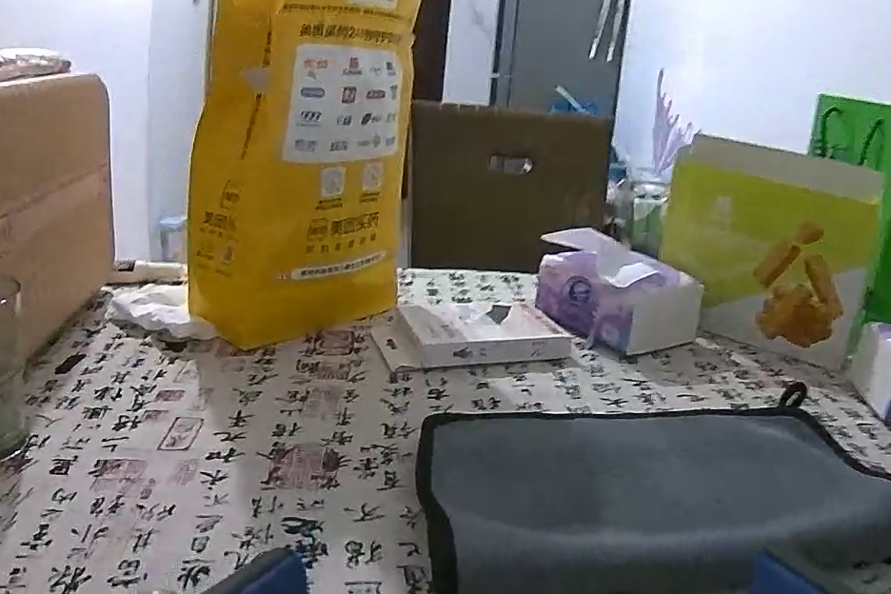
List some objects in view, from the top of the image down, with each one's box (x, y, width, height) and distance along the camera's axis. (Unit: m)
1. brown cardboard box: [409, 103, 203, 170], 1.325 m
2. purple tissue box: [535, 228, 168, 127], 0.626 m
3. white book: [371, 302, 201, 68], 0.571 m

